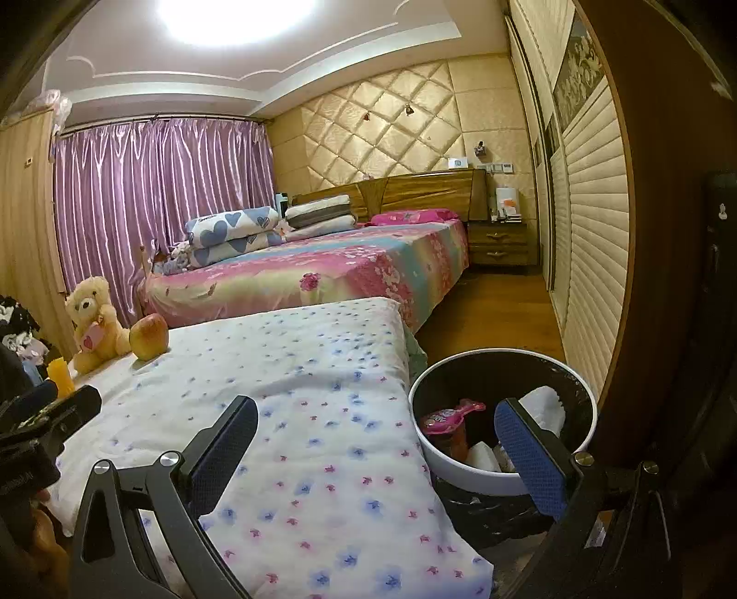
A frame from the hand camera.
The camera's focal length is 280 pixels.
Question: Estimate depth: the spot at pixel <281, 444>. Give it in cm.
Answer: 21.4 cm.

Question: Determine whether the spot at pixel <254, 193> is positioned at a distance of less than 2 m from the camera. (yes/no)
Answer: No.

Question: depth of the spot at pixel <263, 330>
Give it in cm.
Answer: 45.9 cm.

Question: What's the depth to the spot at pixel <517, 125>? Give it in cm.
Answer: 215.9 cm.

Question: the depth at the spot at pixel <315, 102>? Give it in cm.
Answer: 273.5 cm.

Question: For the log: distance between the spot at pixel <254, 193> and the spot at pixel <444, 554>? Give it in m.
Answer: 3.716 m.

